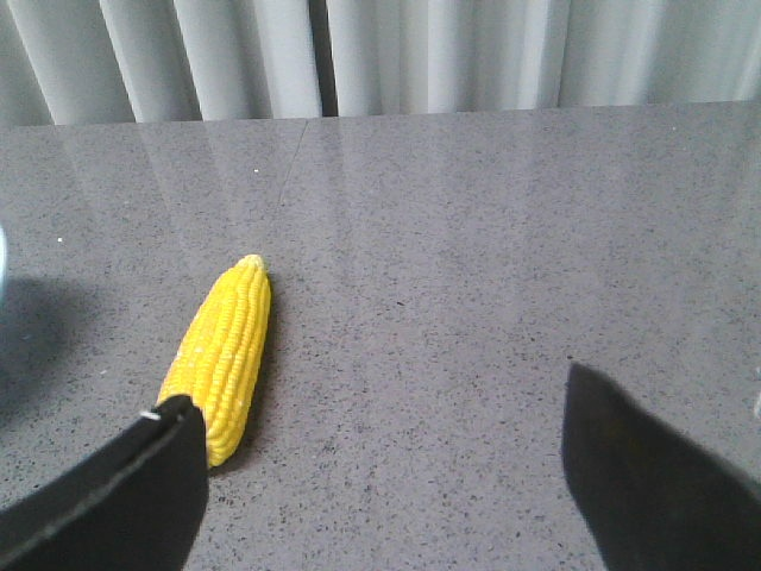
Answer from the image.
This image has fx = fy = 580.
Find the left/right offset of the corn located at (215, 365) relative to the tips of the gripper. Left 3.8 inches
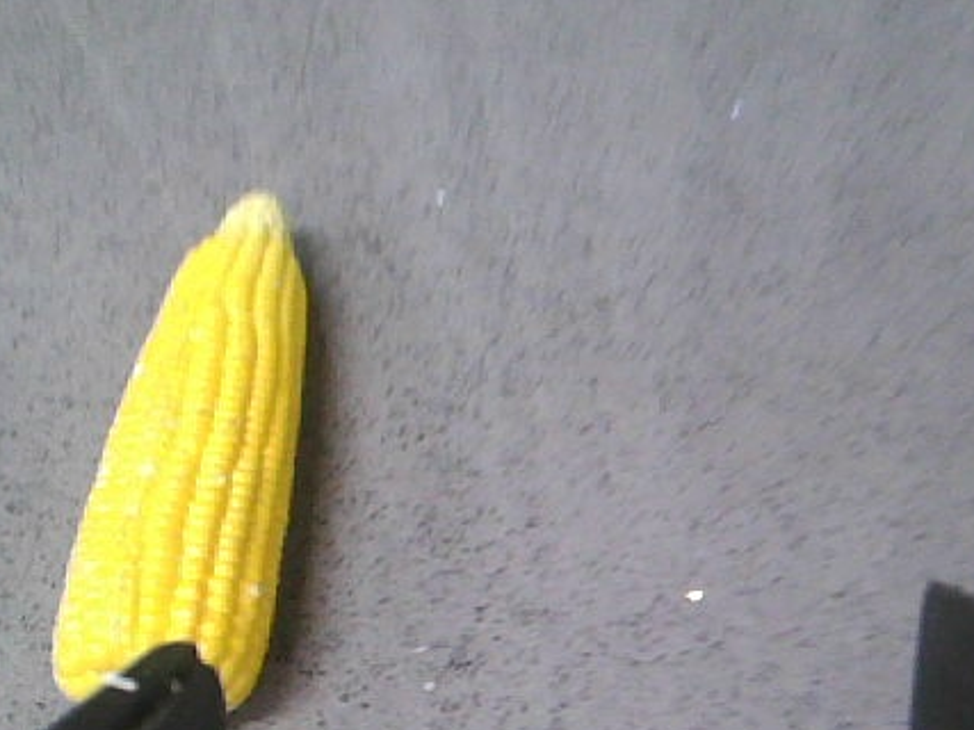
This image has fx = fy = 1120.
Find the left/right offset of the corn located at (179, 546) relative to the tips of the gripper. Left 3.8 inches
